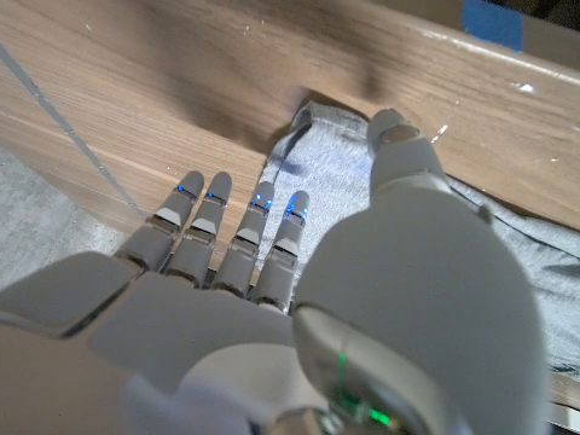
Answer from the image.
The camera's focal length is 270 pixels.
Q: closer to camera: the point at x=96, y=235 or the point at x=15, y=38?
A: the point at x=15, y=38
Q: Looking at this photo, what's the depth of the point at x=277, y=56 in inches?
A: 5.4 inches
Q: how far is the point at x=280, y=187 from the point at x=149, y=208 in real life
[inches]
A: 12.5 inches
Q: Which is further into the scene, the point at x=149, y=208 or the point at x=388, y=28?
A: the point at x=149, y=208
